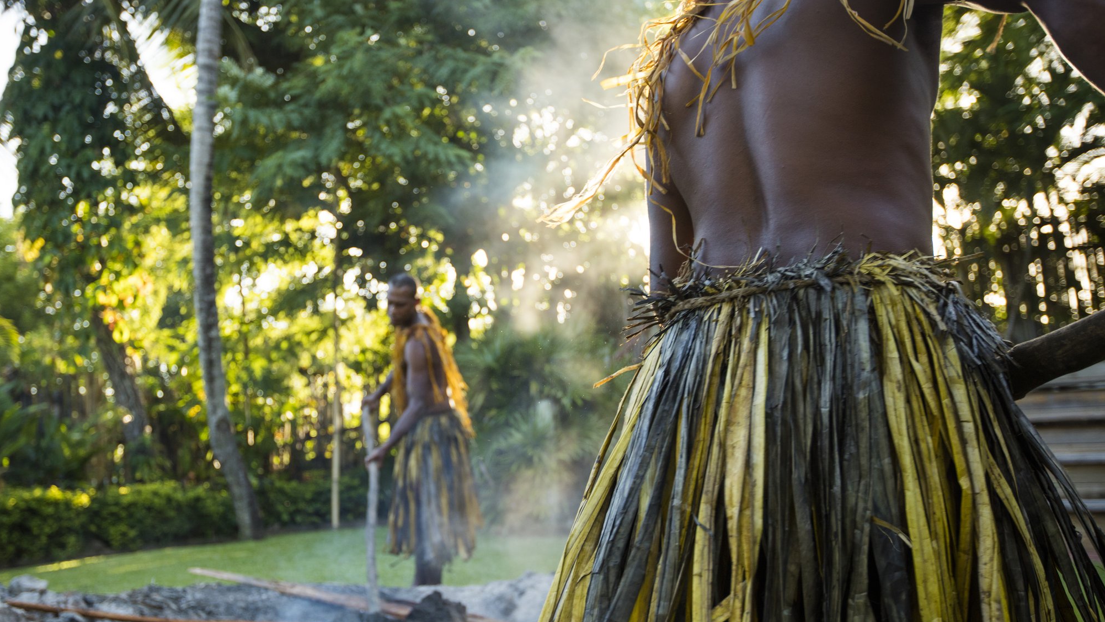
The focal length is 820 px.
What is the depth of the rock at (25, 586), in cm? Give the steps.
Edges: (8, 588), (47, 582)
Real size ≈ 19.4 cm
Size in the image = sqrt((47 - 8)^2 + (588 - 582)^2) = 39 px
Distance from the camera = focal length * real size / size in the image = 820 * 19.4 / 39 = 407.9 cm
